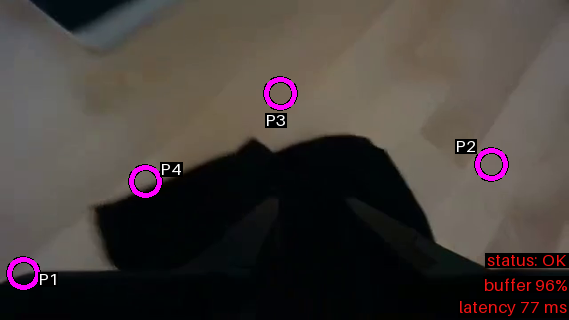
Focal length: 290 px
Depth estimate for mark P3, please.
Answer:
21.1 cm
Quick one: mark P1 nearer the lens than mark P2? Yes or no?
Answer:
yes
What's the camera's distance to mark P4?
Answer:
18.0 cm
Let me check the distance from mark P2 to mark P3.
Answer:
16.9 cm
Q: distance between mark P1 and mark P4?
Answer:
7.8 cm
